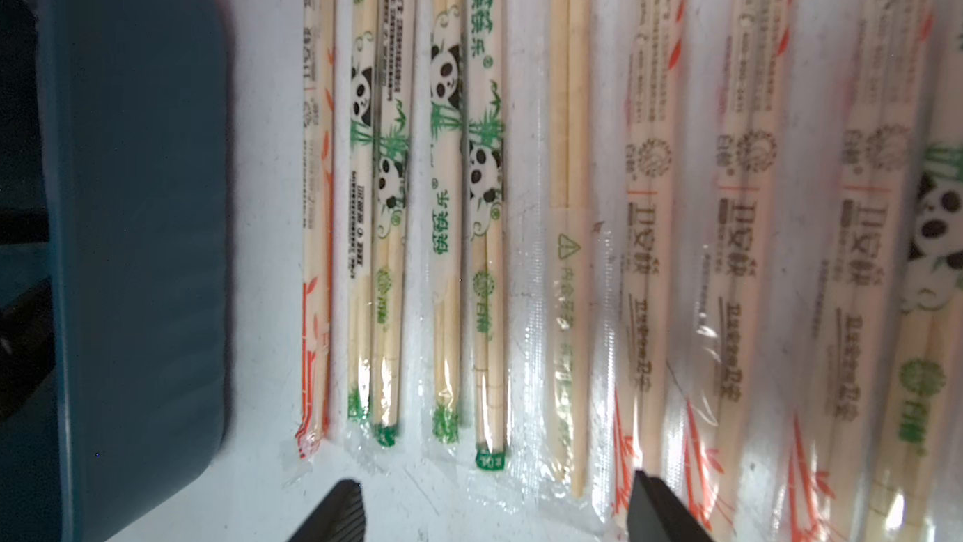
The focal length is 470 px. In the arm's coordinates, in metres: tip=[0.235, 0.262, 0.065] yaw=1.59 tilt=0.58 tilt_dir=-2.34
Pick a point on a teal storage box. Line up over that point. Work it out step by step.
Teal storage box: at (44, 51)
Spot straight below the gripper: (579, 409)
Gap right in the picture: about -0.139 m
Gap up in the picture: about 0.097 m
Picture right, in the arm's axes = (cos(yaw), sin(yaw)) = (cos(1.59), sin(1.59)) = (-0.019, 1.000)
Picture up, in the arm's axes = (-sin(yaw), cos(yaw)) = (-1.000, -0.019)
Move = gap right * picture right + gap up * picture up = -0.139 * (-0.019, 1.000) + 0.097 * (-1.000, -0.019) = (-0.094, -0.141) m
New position = tip + move = (0.235, 0.262) + (-0.094, -0.141) = (0.141, 0.121) m
Distance to move = sqrt((-0.094)^2 + (-0.141)^2) = 0.169 m
Lined up before the move (within 0.02 m)? 0.169 >= 0.02, so no
